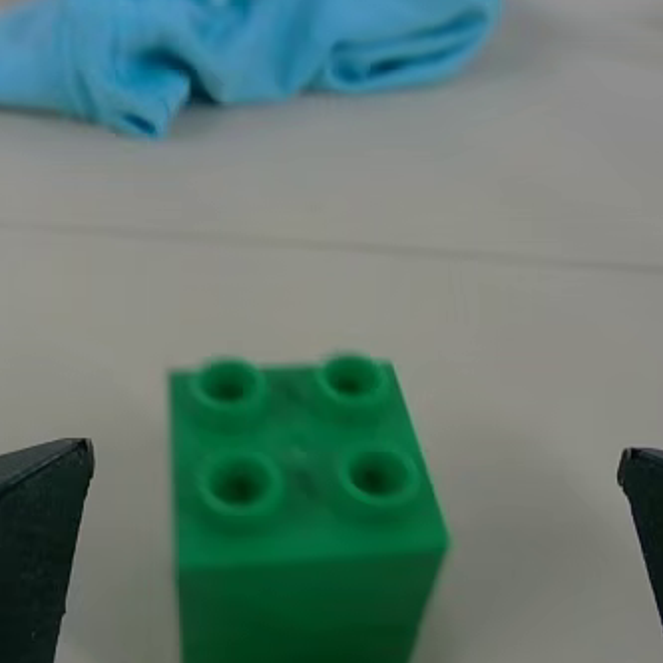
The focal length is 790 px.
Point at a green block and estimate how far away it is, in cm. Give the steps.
Position in the image: (303, 528)
Edges: (174, 538), (444, 527)
Apparent span = sqrt((444 - 174)^2 + (538 - 527)^2) = 270 px
Physical span: about 3.0 cm
Distance from the camera = focal length * physical span / apparent span = 790 * 3.0 / 270 = 8.8 cm
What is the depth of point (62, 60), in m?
0.253
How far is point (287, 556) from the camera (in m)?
0.086
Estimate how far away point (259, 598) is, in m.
0.091
